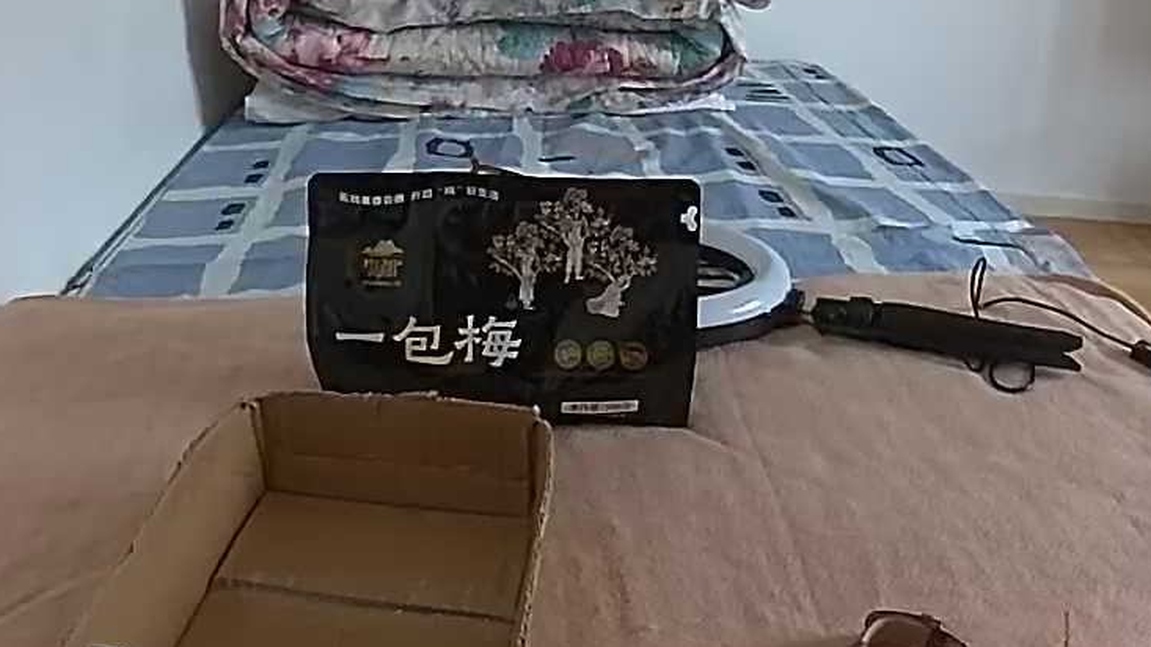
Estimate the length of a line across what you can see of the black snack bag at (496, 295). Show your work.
Physical size ~ 23.4 cm
Edge pixels: (307, 289), (696, 302)
Size in the image = sqrt((696 - 307)**2 + (302 - 289)**2) = 389 px
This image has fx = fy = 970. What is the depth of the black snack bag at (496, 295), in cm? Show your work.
Distance = focal length * physical size / size in the image = 970 * 23.4 / 389 = 58.3 cm
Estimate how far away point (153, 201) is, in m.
1.034
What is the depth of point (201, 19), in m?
1.224
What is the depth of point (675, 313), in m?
0.573
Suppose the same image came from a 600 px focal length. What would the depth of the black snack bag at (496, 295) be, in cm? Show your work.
Distance = focal length * physical size / size in the image = 600 * 23.4 / 389 = 36.1 cm
